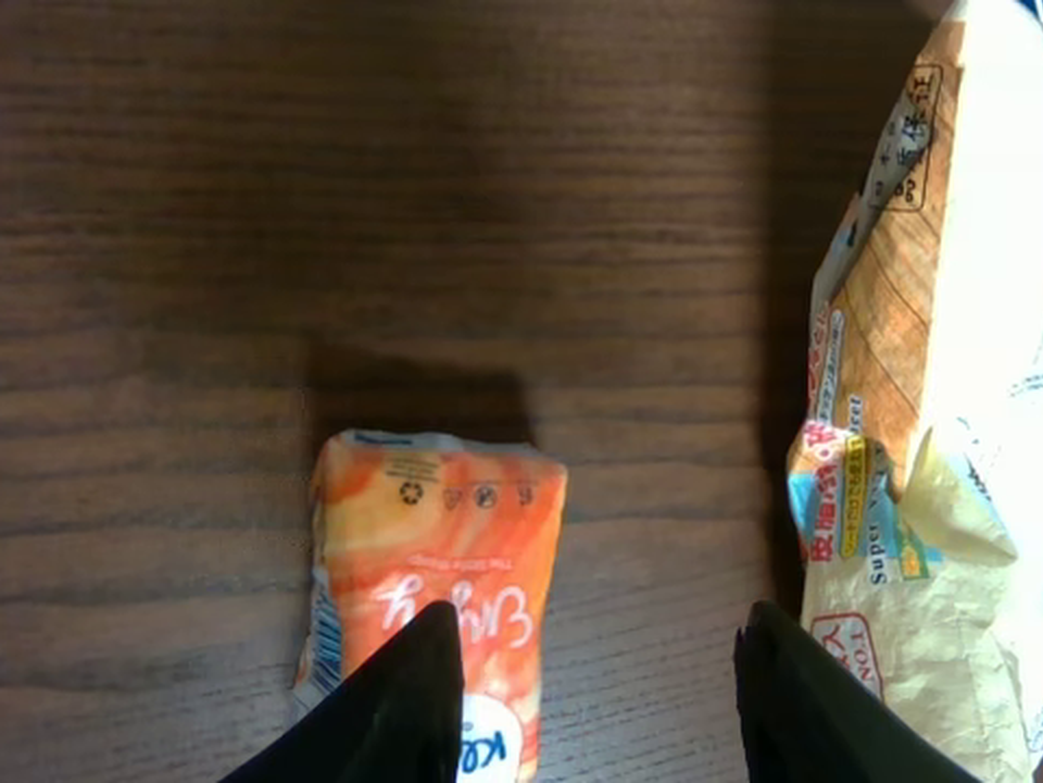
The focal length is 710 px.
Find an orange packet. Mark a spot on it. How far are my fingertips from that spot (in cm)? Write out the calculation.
Where the fingertips would meet: at (587, 643), depth: about 9.5 cm
Orange packet: at (433, 577), depth: about 14.0 cm
Ahead = object depth - fingertip depth = 14.0 - 9.5 = 4.5 cm
Right of the fingertips: about -3.1 cm
Down from the fingertips: about 0.3 cm
Total distance = sqrt(ahead^2 + right^2 + down^2) = sqrt(4.5^2 + (-3.1)^2 + 0.3^2) = 5.5 cm
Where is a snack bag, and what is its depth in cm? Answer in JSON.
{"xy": [1002, 373], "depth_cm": 14.8}
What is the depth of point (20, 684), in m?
0.148
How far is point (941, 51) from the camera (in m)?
0.124
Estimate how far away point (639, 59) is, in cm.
18.9
